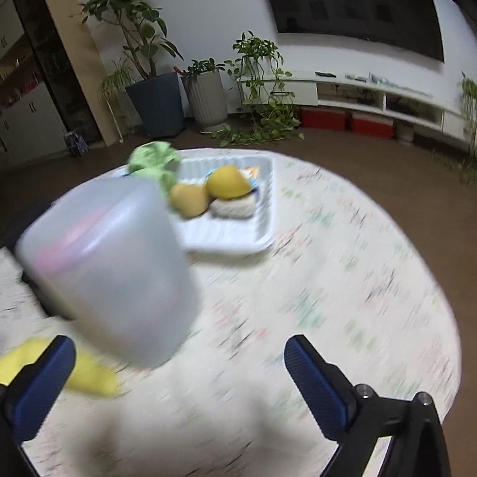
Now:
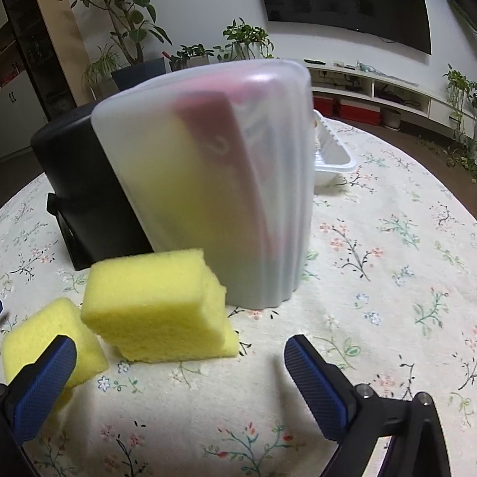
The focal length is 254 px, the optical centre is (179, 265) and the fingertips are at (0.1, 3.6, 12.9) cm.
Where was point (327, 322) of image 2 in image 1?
[179, 392]
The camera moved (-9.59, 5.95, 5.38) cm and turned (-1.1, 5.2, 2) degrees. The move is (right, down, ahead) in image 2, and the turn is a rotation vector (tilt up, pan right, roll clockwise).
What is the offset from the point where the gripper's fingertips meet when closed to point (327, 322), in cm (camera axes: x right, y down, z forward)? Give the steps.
Same point in image 1: (179, 392)
Lens distortion: too large to triangulate
Depth by eye ≈ 12.7 cm
Right of the camera ≈ 8.6 cm
Down from the camera ≈ 3.3 cm
Offset = (right, down, depth) - fingertips = (8.6, 3.3, 12.7) - (0.1, 3.6, 12.9) = (8.5, -0.3, -0.2) cm
Between the fingers? no
